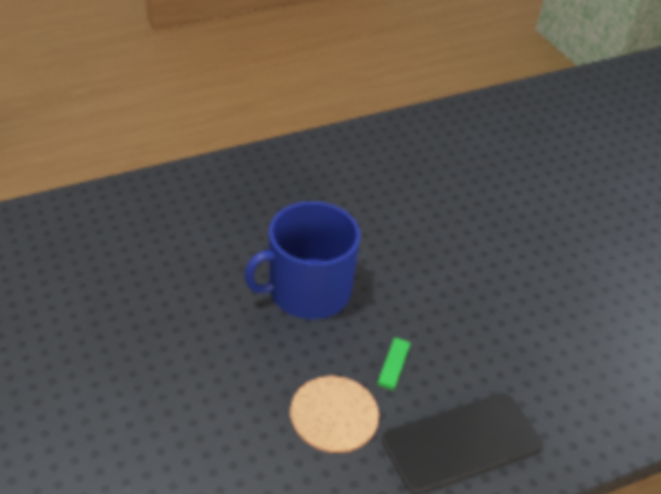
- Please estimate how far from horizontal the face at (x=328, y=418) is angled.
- around 0°
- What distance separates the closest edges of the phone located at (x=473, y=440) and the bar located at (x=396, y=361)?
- around 4 centimetres
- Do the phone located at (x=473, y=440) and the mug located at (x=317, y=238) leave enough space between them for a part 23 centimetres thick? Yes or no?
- no
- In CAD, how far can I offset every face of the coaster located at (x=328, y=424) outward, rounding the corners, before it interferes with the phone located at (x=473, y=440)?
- around 1 centimetre
